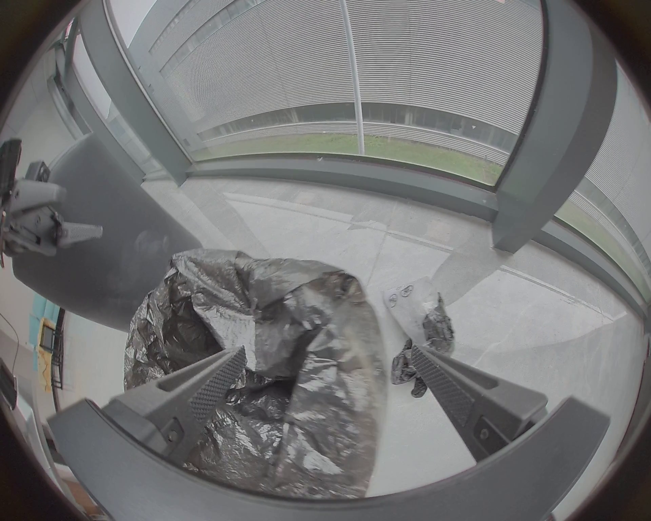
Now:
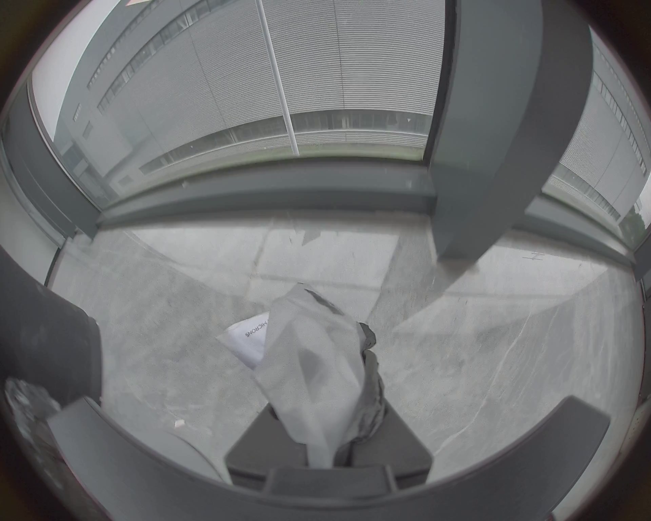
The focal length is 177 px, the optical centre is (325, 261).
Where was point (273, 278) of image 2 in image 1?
[404, 236]
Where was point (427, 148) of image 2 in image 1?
[499, 179]
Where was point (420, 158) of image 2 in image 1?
[491, 184]
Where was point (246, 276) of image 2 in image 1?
[385, 232]
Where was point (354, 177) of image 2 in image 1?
[455, 189]
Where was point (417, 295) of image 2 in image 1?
[481, 262]
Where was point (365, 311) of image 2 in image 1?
[455, 263]
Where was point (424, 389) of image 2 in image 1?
[481, 309]
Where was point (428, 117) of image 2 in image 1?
[502, 164]
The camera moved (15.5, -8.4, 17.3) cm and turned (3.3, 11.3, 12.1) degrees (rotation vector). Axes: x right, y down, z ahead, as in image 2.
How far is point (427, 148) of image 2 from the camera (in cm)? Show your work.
Same point in image 1: (499, 179)
Lens distortion: too large to triangulate
Estimated depth ≈ 21.9 cm
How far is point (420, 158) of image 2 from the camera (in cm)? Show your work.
Same point in image 1: (491, 184)
Lens distortion: too large to triangulate
Estimated depth ≈ 23.7 cm
